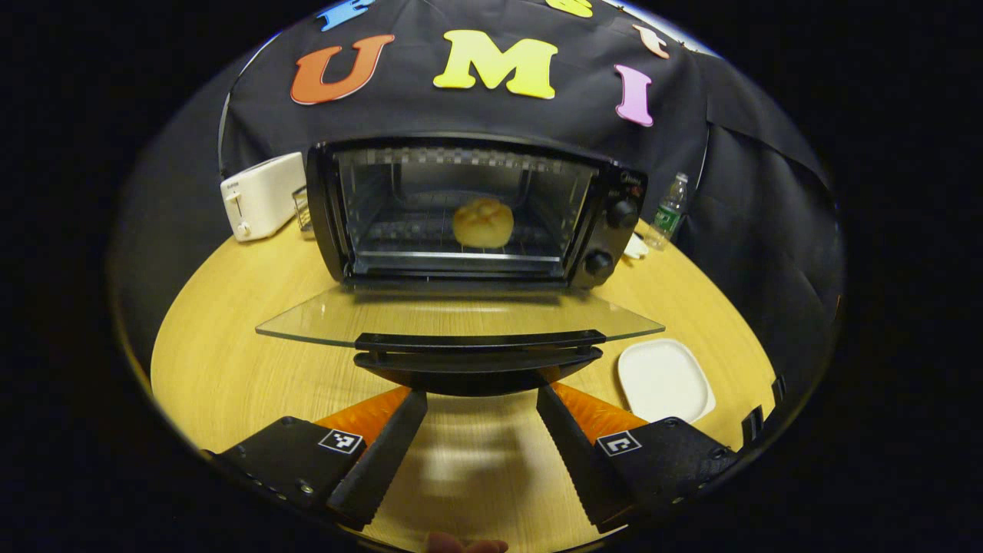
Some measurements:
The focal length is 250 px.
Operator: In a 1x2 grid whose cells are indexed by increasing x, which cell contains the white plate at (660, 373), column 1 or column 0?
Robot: column 1
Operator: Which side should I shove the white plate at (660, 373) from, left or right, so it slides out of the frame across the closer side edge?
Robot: left
